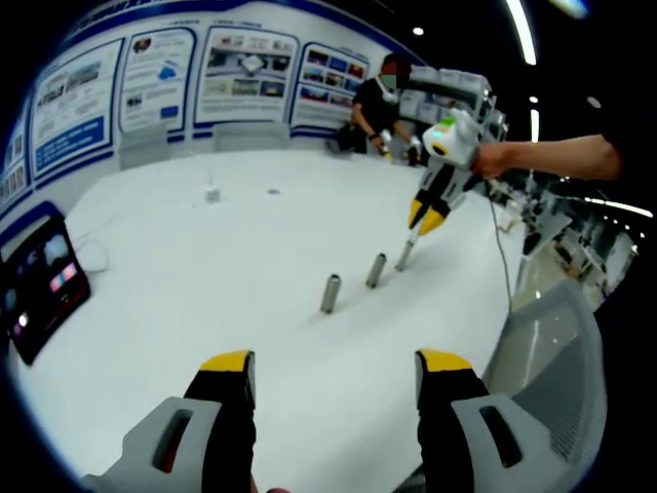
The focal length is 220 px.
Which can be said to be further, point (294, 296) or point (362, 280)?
point (362, 280)

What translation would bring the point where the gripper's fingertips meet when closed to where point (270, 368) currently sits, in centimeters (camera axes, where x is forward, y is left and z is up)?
(7.8, 6.6, -6.1)

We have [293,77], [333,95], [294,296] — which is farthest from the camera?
[333,95]

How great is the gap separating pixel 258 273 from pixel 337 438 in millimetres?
236

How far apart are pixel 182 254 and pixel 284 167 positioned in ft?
1.896

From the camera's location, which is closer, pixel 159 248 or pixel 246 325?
pixel 246 325

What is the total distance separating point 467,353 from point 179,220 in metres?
0.562

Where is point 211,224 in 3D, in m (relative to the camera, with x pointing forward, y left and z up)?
(0.378, 0.234, 0.052)

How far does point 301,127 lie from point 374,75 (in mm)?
1298

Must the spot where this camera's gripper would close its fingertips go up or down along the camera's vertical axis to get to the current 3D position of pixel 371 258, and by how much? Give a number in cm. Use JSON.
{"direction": "up", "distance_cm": 4.6}

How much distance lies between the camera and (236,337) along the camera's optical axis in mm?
212

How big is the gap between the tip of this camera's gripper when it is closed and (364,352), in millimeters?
132

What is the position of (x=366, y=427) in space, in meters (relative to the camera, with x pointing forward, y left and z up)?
(0.155, -0.033, -0.168)

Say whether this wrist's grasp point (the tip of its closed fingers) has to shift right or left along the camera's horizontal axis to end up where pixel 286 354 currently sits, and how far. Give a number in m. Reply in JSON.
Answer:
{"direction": "left", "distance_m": 0.051}

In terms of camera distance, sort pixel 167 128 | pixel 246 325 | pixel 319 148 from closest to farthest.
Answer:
pixel 246 325 < pixel 167 128 < pixel 319 148

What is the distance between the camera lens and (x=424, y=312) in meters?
0.297

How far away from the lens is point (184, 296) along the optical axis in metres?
0.235

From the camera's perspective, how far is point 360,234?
45.2 cm

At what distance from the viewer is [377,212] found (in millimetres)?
572

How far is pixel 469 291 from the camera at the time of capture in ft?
1.180

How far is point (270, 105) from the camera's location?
1.785 m

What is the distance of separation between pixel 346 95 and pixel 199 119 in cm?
170.7

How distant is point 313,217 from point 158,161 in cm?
169.5

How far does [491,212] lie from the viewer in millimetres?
1013

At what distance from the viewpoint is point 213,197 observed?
427mm

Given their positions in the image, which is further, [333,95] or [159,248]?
[333,95]

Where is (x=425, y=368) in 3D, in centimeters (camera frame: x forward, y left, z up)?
(8.2, -4.3, -5.3)
